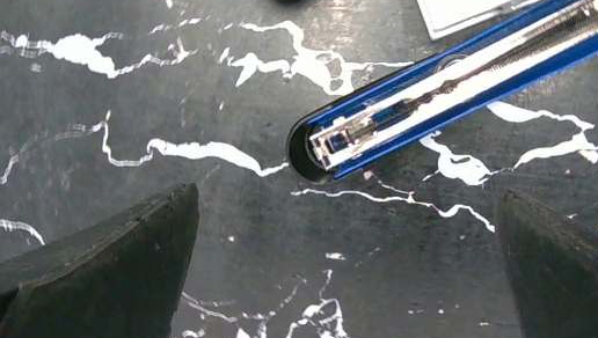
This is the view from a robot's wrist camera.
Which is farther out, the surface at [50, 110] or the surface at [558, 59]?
The surface at [50, 110] sits farther back.
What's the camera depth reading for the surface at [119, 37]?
0.210 m.
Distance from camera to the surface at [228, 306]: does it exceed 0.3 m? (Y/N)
N
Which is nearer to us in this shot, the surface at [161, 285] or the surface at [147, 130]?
The nearer one is the surface at [161, 285].
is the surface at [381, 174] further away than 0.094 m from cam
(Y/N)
Y
